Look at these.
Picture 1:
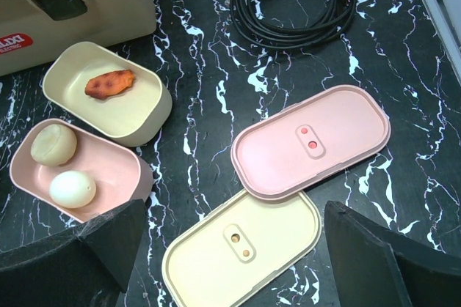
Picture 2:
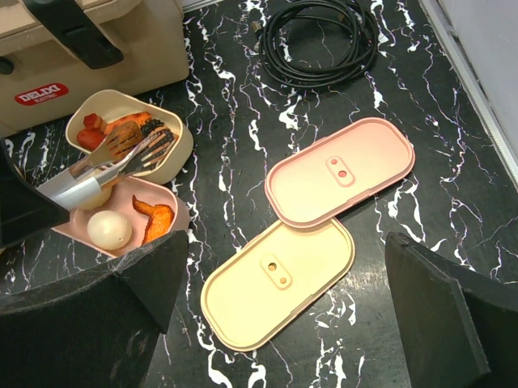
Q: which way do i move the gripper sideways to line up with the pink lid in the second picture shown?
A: Right
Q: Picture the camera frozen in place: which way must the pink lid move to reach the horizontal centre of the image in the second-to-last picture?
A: Left
